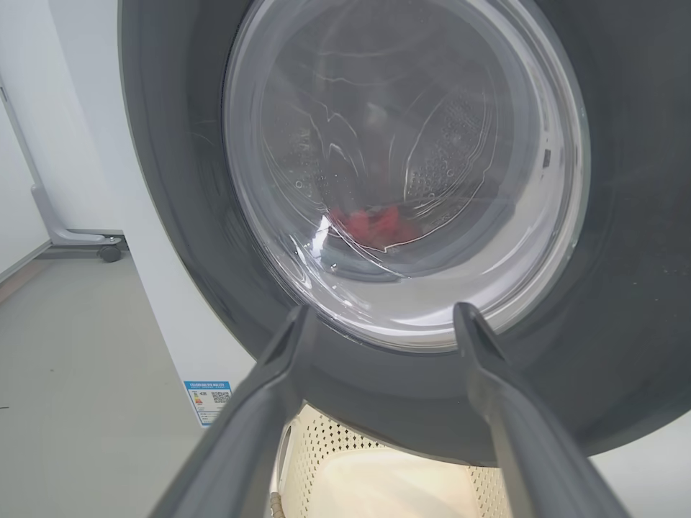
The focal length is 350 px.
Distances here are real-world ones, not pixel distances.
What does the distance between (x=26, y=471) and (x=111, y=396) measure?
0.129m

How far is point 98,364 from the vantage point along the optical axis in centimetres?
58.4

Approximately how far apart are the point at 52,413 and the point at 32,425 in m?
0.026

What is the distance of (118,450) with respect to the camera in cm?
48.0

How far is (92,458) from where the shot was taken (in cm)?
46.5

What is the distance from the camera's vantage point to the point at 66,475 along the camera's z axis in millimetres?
441

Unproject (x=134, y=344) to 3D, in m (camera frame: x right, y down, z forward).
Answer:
(-0.364, 0.150, 0.631)

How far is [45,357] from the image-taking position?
578 millimetres

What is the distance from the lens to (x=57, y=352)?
59.0 centimetres

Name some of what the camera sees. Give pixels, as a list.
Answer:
- red clothes [373,224]

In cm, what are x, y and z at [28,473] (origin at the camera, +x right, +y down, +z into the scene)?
(-39.5, 26.6, 43.6)

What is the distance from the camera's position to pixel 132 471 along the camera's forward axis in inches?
18.15

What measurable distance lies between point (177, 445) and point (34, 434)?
0.600 ft

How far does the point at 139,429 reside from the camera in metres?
0.507
